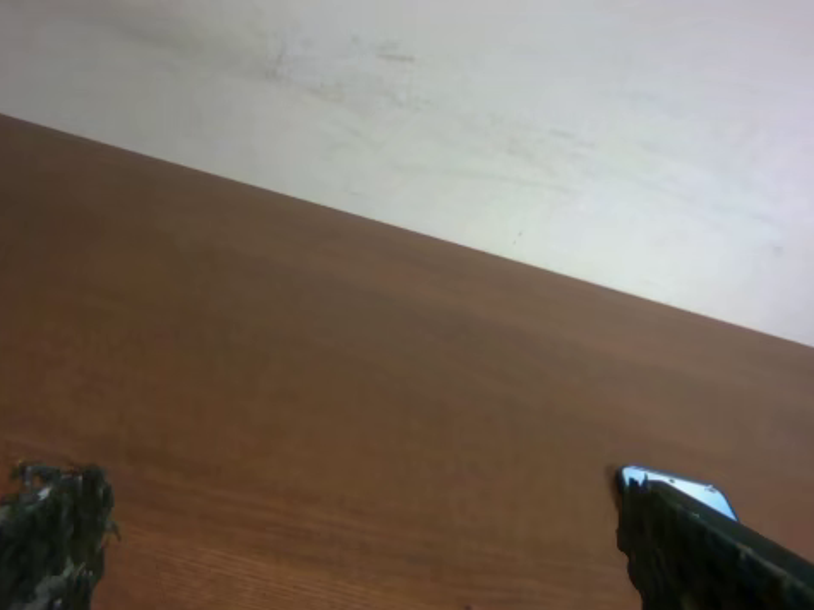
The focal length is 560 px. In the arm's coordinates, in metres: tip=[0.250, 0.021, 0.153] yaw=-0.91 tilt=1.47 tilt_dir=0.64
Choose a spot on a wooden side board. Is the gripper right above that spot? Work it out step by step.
Wooden side board: pixel (359, 400)
Going straight down, the gripper lands: below the image
Gap right in the image ≈ 0.029 m
Gap up in the image ≈ 0.220 m
Image right, in the arm's axes = (cos(yaw), sin(yaw)) = (cos(-0.91), sin(-0.91)) = (0.614, -0.790)
Image up, in the arm's axes = (-sin(yaw), cos(yaw)) = (0.790, 0.614)
Move = gap right × image right + gap up × image up = 0.029 × (0.614, -0.790) + 0.220 × (0.790, 0.614) = (0.192, 0.112) m
Goal = tip + move = (0.250, 0.021) + (0.192, 0.112) = (0.442, 0.133) m
Length of the move = √(0.192² + 0.112²) = 0.222 m
Lined up (within 0.02 m)? 0.222 ≥ 0.02, so no
